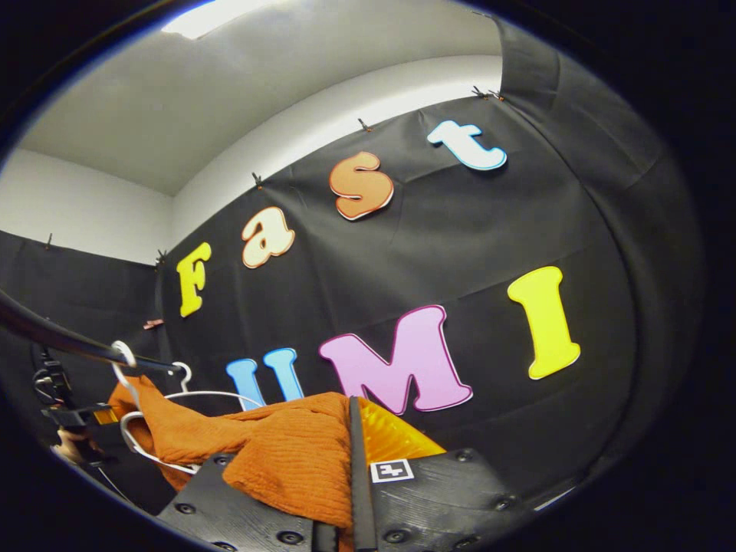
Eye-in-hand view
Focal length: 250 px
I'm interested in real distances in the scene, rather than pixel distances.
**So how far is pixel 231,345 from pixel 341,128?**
Straight line: 60.1 in.

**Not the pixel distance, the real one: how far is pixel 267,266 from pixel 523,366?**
They're about 31.6 in apart.

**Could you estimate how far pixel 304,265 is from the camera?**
That's 28.1 in.

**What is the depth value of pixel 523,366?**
Close to 17.3 in.

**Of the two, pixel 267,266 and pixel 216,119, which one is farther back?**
The farther one is pixel 216,119.

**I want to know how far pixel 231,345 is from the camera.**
Depth: 28.5 in.

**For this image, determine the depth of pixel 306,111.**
The depth is 59.8 in.

